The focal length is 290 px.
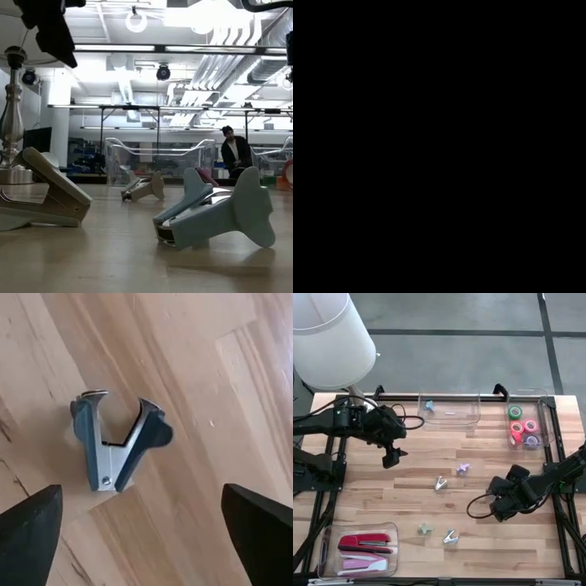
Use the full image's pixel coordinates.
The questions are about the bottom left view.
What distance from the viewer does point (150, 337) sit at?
0.182 metres

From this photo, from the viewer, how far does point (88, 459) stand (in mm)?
153

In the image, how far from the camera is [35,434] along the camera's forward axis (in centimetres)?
15.8

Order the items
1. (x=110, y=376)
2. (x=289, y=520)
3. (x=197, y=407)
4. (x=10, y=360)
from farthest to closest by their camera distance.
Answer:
1. (x=197, y=407)
2. (x=110, y=376)
3. (x=10, y=360)
4. (x=289, y=520)

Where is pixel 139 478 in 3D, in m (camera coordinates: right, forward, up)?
(-0.005, 0.180, -0.024)

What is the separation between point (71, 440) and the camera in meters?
0.165

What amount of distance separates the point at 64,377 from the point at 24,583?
0.119 meters

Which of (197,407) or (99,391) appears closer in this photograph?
(99,391)

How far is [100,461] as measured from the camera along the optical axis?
0.504 ft

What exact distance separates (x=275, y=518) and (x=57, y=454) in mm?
118

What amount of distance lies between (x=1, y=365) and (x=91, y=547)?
0.114m

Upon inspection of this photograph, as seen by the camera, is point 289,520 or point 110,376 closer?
point 289,520

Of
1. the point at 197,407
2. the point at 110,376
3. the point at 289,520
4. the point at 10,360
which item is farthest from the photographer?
the point at 197,407

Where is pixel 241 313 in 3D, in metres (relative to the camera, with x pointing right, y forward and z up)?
(0.063, 0.206, 0.085)

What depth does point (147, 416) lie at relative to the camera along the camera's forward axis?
156 mm

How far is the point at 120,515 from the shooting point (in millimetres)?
175

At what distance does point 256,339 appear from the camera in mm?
210

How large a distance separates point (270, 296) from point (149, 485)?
0.158 m

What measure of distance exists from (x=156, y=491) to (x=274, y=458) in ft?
0.301

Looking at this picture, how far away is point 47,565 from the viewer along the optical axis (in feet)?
0.284

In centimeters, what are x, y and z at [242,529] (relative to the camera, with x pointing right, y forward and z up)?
(3.0, 9.5, -2.8)

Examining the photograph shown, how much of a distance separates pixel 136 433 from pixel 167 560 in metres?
0.087

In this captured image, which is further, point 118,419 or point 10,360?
point 118,419
